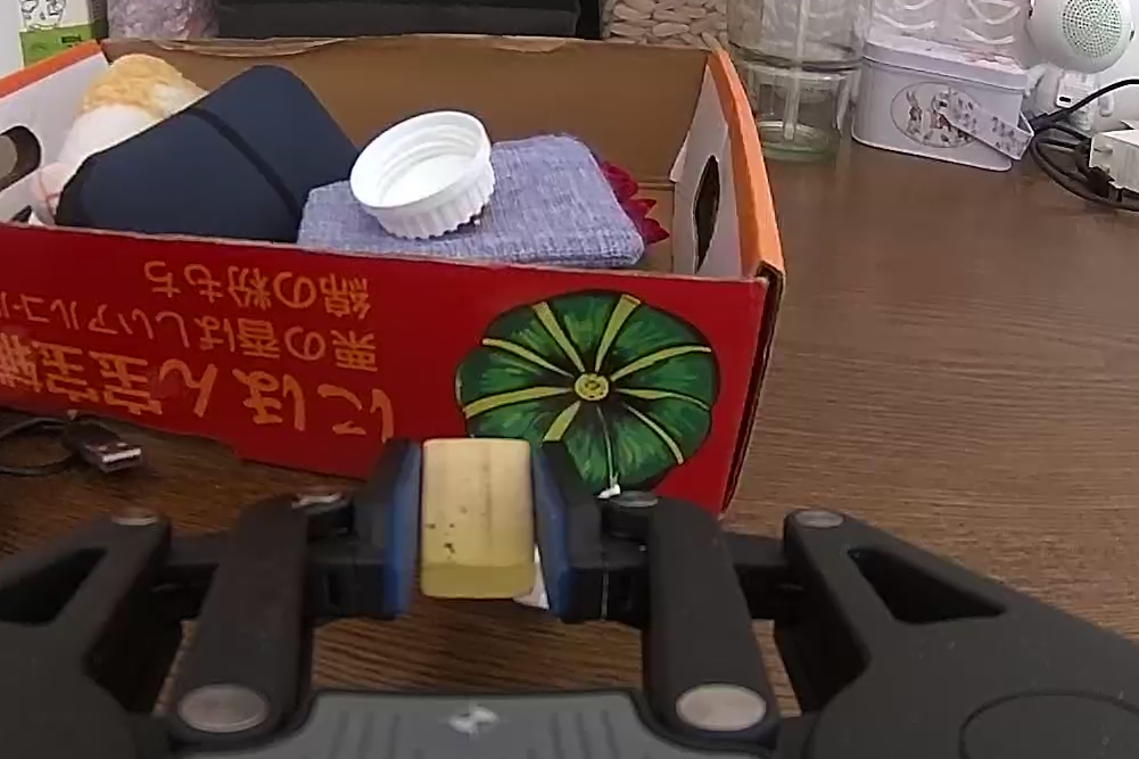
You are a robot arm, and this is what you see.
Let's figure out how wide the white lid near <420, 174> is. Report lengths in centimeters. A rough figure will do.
approximately 4 centimeters

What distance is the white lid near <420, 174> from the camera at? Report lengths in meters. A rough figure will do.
approximately 0.25 meters

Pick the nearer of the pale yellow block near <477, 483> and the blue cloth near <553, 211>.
the pale yellow block

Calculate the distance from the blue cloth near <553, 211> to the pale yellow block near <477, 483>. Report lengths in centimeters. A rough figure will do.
approximately 14 centimeters

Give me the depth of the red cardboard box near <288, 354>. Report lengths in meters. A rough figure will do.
approximately 0.20 meters

